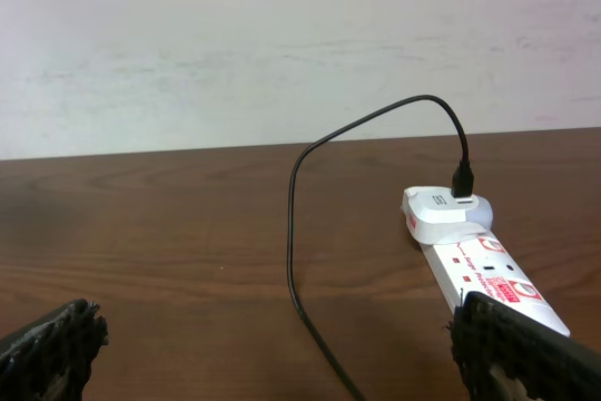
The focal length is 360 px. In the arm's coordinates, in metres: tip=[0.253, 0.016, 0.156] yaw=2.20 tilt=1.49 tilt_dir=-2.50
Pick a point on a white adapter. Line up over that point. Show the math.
White adapter: at (474, 266)
Where the gripper would land: below the image
Error right in the image ≈ 0.157 m
Error up in the image ≈ 0.169 m
Image right, in the arm's axes = (cos(yaw), sin(yaw)) = (cos(2.20), sin(2.20)) = (-0.589, 0.808)
Image up, in the arm's axes = (-sin(yaw), cos(yaw)) = (-0.808, -0.589)
Move = error right × image right + error up × image up = 0.157 × (-0.589, 0.808) + 0.169 × (-0.808, -0.589) = (-0.229, 0.027) m
Target = tip + move = (0.253, 0.016) + (-0.229, 0.027) = (0.024, 0.043) m
Length of the move = √((-0.229)² + 0.027²) = 0.231 m
Lined up before moving (within 0.02 m)? 0.231 ≥ 0.02, so no
